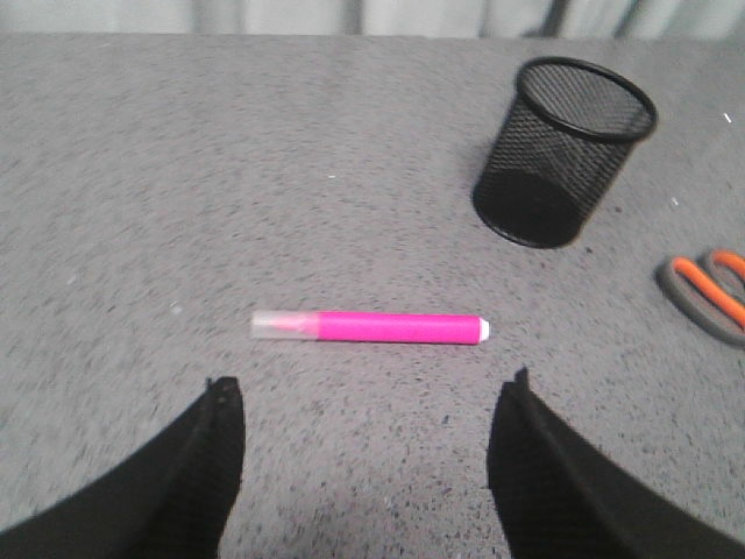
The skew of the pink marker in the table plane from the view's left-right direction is 4 deg.
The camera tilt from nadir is 41 deg.
